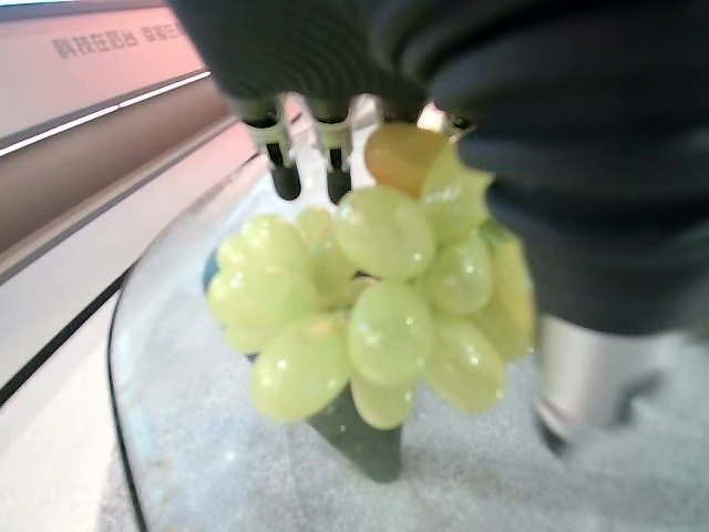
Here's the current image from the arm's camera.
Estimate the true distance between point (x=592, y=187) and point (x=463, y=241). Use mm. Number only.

79

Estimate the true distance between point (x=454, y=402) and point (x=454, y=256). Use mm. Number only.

53

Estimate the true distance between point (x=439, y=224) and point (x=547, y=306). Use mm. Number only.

62

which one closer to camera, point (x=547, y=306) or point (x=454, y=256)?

point (x=547, y=306)

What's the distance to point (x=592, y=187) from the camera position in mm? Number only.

49

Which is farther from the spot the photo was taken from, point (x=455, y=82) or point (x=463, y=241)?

point (x=463, y=241)

